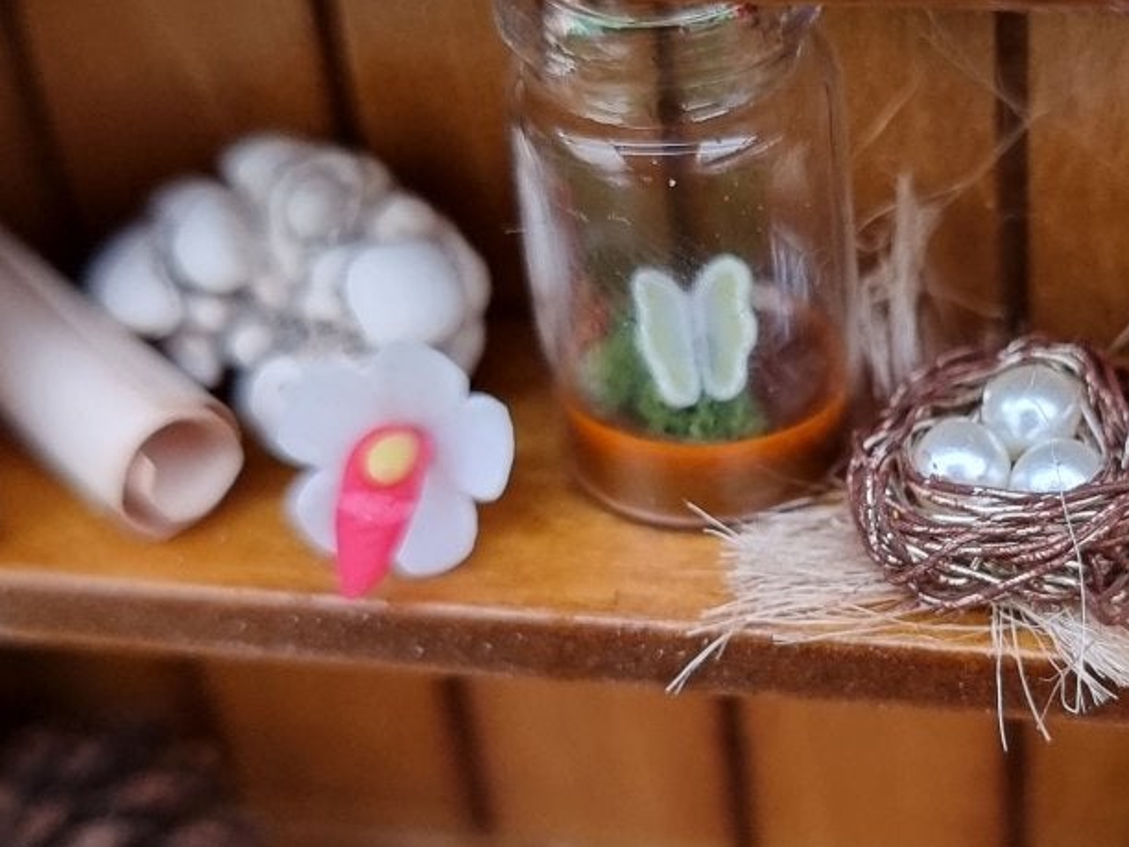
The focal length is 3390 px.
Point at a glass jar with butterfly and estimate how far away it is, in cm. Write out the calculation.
Location: (687, 246)
Edges: (650, 10), (727, 519)
Span in pixels = sqrt((727 - 650)^2 + (519 - 10)^2) = 515 px
Actual span ≈ 2.0 cm
Distance = focal length * actual span / span in pixels = 3390 * 2.0 / 515 = 13.2 cm
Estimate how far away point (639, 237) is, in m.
0.13
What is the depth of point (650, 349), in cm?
12.9
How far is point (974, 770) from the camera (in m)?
0.16
